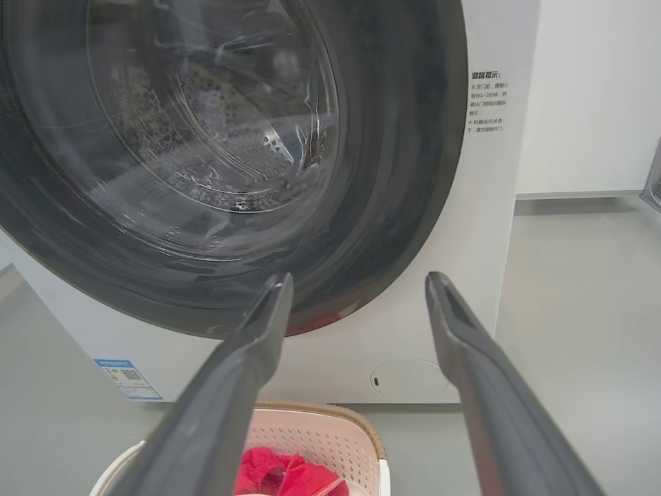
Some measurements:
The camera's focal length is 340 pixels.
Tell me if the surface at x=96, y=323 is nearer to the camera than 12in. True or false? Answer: false
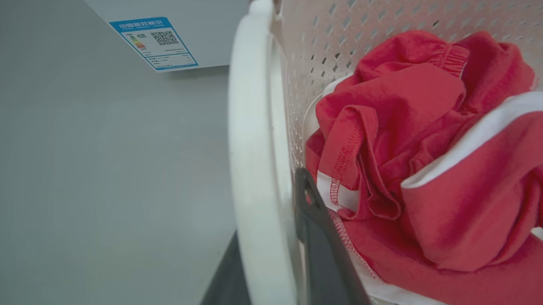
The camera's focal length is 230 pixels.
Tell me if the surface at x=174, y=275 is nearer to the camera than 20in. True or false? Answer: true
